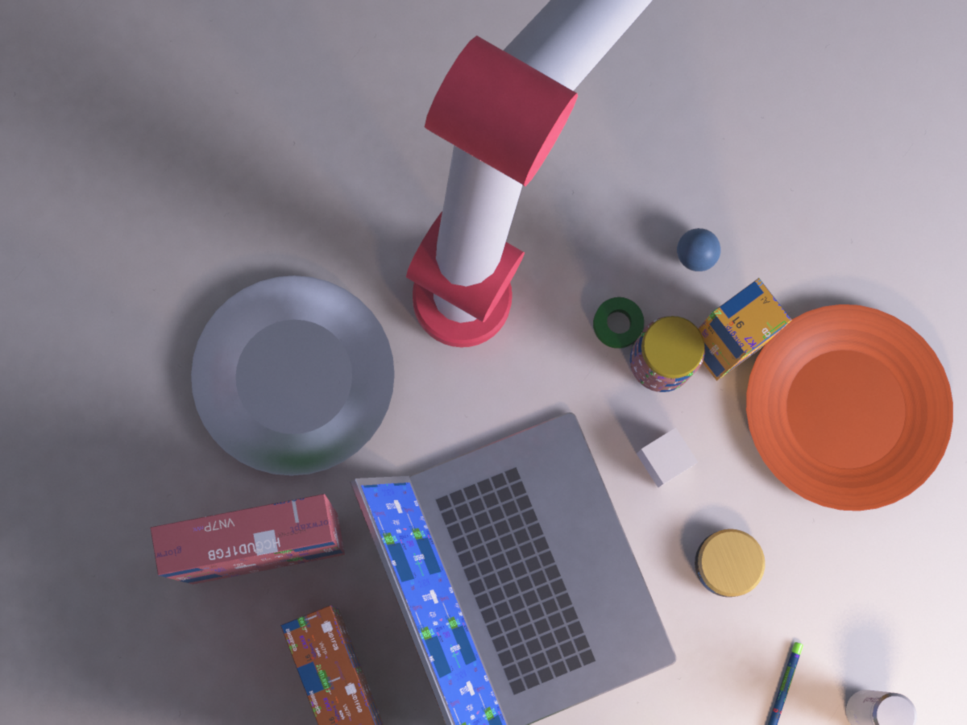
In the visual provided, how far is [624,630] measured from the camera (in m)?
2.070

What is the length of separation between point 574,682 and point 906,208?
766 millimetres

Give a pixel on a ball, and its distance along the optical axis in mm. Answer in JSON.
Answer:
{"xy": [699, 250], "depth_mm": 2112}

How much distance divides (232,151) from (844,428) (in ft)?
2.884

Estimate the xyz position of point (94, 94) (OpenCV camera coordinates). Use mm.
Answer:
(-515, -355, 2178)

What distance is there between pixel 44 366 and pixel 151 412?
0.150 metres

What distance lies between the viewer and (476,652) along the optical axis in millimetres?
2048

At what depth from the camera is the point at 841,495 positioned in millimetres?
2103

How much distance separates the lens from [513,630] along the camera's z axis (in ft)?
6.777

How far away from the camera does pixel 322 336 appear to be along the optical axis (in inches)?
83.82

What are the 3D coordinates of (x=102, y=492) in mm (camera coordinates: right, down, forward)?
(-484, 165, 2089)

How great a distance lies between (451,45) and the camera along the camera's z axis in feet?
7.238

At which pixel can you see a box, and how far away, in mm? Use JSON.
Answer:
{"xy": [247, 540], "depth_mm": 1812}

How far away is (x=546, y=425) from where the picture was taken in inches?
83.11

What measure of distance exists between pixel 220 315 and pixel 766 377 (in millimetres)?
709

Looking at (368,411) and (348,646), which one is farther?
(368,411)

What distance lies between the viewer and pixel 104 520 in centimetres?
208.3

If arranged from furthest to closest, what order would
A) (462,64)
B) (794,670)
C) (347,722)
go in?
(794,670), (347,722), (462,64)
